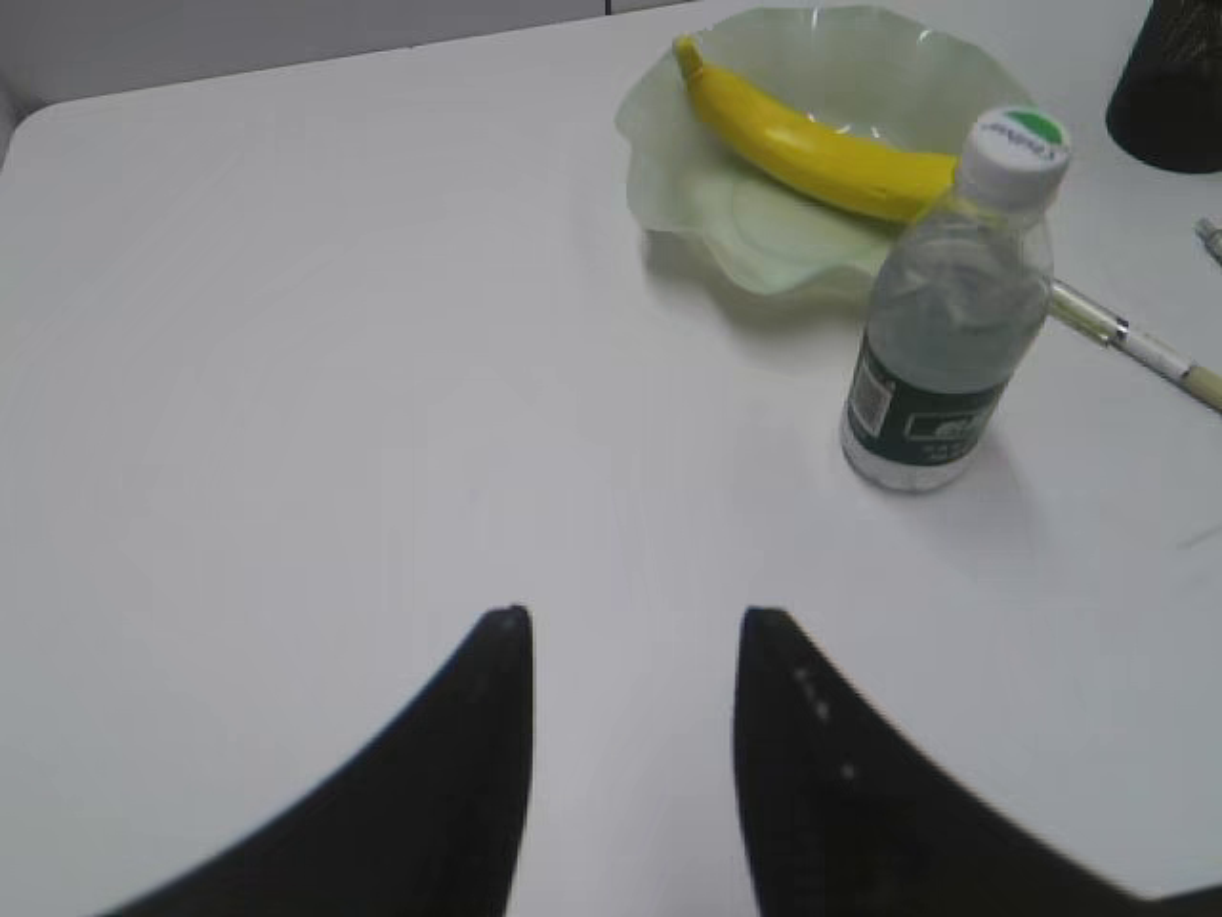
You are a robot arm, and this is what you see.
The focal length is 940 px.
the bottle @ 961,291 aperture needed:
5.7 centimeters
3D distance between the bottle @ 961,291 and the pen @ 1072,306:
17.3 centimeters
